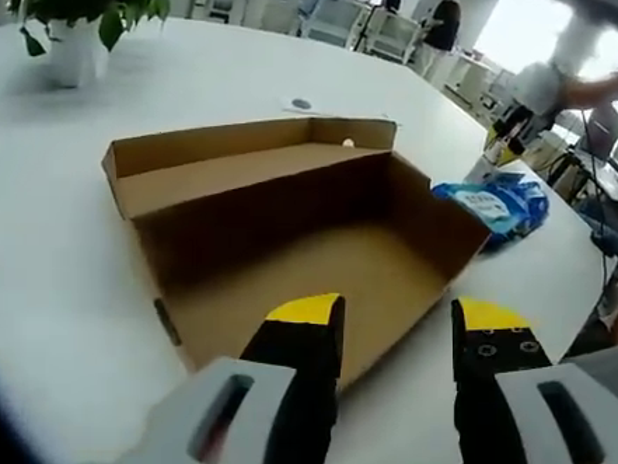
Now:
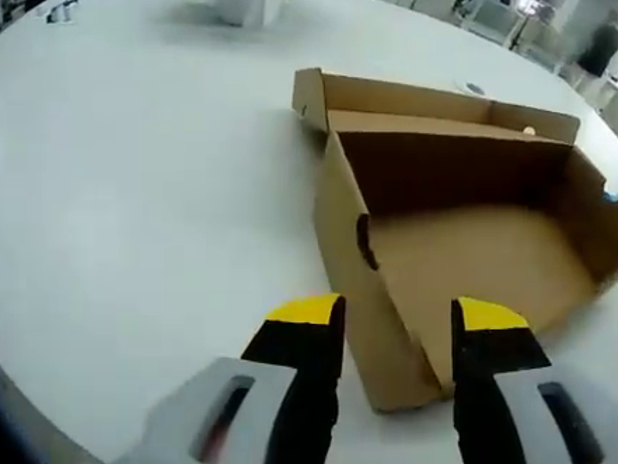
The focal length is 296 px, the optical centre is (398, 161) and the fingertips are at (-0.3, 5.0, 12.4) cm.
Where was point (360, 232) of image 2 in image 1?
[161, 312]
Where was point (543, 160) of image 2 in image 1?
[364, 173]
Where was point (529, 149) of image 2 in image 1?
[344, 168]
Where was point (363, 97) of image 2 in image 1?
[167, 154]
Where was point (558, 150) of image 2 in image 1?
[376, 160]
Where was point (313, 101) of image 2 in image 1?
[112, 179]
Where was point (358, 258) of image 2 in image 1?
[166, 334]
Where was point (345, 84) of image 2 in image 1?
[146, 146]
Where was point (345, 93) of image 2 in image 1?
[146, 156]
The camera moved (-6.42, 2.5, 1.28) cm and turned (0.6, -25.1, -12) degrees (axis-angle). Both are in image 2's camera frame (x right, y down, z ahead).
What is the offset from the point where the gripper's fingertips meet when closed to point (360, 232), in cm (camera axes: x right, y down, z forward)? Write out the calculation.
In image 1: (161, 312)
Lens distortion: too large to triangulate
Depth by eye ~ 13.4 cm
Right of the camera = (x - centre x) * depth / focal length = (360 - 398) * 13.4 / 296 = -1.7 cm
Down from the camera = (y - centre y) * depth / focal length = (232 - 161) * 13.4 / 296 = 3.2 cm
From the fingertips = (right, down, depth) - fingertips = (-1.7, 3.2, 13.4) - (-0.3, 5.0, 12.4) = (-1.4, -1.8, 1.0) cm
Between the fingers? maybe
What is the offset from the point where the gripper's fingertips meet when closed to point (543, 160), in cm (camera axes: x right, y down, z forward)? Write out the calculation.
In image 1: (364, 173)
Lens distortion: too large to triangulate
Depth by eye ~ 30.4 cm
Right of the camera ~ 16.2 cm
Down from the camera ~ -0.1 cm
From the fingertips = (right, down, depth) - fingertips = (16.2, -0.1, 30.4) - (-0.3, 5.0, 12.4) = (16.5, -5.1, 18.0) cm
Between the fingers? no
